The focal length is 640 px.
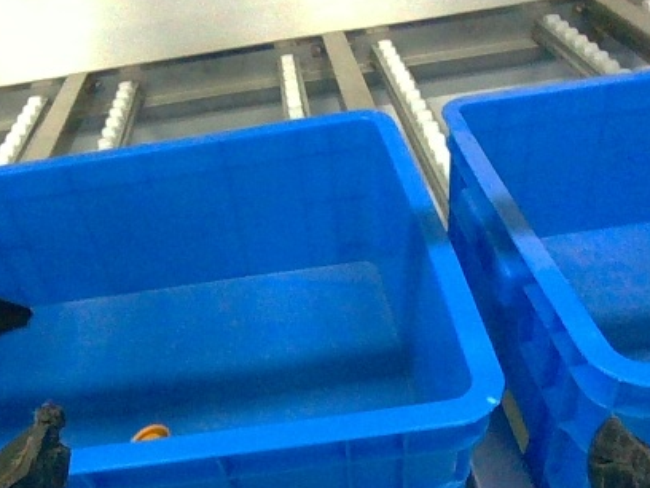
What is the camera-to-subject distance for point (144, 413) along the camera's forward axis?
522mm

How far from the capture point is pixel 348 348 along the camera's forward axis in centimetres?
55.7

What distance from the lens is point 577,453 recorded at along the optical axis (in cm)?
36.9

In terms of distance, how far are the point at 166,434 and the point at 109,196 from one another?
0.222 meters

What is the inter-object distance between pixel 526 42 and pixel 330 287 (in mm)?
752

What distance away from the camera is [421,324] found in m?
0.456

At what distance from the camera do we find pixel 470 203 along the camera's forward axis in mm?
477

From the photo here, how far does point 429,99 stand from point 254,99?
298 millimetres

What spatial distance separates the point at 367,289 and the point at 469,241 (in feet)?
0.472

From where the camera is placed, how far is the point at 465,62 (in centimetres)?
115.4

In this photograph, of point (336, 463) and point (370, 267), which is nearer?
point (336, 463)

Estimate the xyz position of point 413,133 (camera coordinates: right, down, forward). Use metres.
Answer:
(0.119, -0.149, 0.915)

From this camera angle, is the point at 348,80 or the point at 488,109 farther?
the point at 348,80

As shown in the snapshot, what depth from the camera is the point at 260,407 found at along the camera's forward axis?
0.517 m

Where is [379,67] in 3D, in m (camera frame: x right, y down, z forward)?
(0.086, -0.282, 1.082)

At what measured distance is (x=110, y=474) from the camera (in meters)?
0.303

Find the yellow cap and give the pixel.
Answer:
(153, 432)

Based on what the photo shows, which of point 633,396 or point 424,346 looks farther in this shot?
point 424,346
